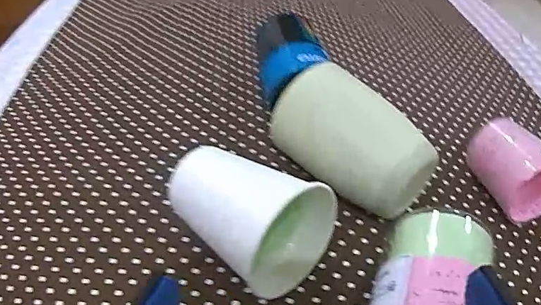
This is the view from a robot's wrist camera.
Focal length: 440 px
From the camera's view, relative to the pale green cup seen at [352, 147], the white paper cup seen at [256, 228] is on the left.
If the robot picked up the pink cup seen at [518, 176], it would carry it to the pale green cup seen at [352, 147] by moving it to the left in the frame.
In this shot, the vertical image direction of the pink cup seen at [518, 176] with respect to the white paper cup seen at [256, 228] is up.
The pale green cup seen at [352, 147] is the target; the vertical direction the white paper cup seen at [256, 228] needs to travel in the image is up.
